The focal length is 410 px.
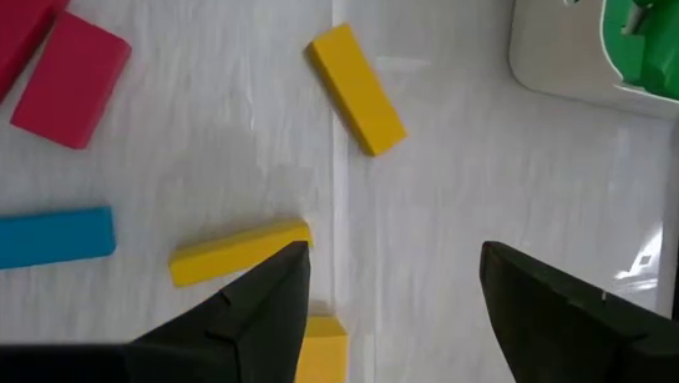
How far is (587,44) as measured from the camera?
0.690ft

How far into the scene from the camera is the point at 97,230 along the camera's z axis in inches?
8.27

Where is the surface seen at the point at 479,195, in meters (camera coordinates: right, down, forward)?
(0.098, 0.003, 0.283)

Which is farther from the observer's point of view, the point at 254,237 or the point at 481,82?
the point at 481,82

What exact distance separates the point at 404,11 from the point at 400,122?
73 millimetres

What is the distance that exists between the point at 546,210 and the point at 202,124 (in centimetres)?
24.8

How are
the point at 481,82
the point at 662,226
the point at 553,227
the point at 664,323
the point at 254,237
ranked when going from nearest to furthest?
1. the point at 664,323
2. the point at 254,237
3. the point at 481,82
4. the point at 553,227
5. the point at 662,226

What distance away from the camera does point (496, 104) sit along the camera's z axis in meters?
0.28

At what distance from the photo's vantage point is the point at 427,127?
26.8 centimetres

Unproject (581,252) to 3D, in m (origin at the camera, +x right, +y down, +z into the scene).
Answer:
(0.190, 0.048, 0.312)

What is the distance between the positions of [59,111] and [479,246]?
0.26 metres

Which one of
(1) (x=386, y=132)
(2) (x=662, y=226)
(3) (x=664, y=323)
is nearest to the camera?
(3) (x=664, y=323)

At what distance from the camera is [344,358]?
0.770 ft

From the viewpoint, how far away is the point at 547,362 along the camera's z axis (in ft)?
0.25

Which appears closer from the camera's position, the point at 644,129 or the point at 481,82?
the point at 481,82

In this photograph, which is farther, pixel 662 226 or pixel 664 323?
pixel 662 226

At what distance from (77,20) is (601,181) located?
358 mm

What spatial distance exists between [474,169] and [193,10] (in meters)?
0.20

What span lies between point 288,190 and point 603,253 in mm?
259

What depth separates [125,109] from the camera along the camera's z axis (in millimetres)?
221

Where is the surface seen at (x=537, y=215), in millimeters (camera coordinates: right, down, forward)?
(148, 18, 298)

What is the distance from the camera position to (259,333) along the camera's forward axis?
6.8cm

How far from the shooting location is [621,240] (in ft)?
1.06
